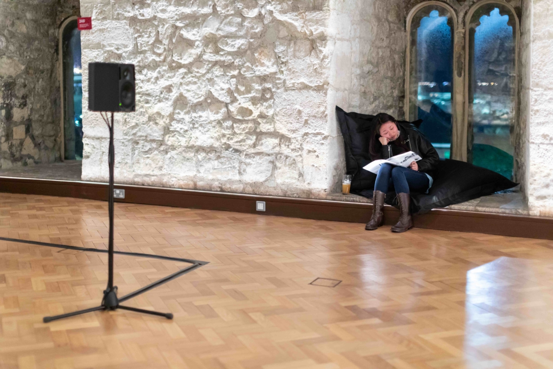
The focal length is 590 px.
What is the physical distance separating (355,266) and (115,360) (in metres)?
1.83

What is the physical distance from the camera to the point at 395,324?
272 cm

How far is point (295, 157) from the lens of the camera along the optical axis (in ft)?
17.9

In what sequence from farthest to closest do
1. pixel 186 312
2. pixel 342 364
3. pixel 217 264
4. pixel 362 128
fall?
pixel 362 128
pixel 217 264
pixel 186 312
pixel 342 364

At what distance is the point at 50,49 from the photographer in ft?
26.3

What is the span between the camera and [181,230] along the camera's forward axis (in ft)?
15.9

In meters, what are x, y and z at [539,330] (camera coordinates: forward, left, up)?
(2.67, -1.19, -0.66)

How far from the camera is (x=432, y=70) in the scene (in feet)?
21.0

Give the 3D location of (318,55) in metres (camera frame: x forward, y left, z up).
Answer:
(5.21, -0.37, 1.14)

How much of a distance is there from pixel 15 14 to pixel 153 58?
264cm

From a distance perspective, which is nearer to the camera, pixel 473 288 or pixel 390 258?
pixel 473 288

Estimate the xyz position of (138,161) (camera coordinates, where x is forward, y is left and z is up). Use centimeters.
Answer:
(615, 144, 24)

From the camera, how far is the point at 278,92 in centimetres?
544

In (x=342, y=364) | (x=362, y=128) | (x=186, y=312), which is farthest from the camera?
(x=362, y=128)

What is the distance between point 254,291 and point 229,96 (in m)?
2.82

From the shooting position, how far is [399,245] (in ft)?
14.2

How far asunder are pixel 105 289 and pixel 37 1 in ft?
19.2

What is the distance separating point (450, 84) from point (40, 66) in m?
5.26

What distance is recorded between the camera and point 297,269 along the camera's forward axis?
369cm

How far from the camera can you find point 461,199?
4883 mm

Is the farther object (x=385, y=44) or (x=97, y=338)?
(x=385, y=44)

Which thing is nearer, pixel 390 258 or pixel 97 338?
pixel 97 338

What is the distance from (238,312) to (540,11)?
3202mm
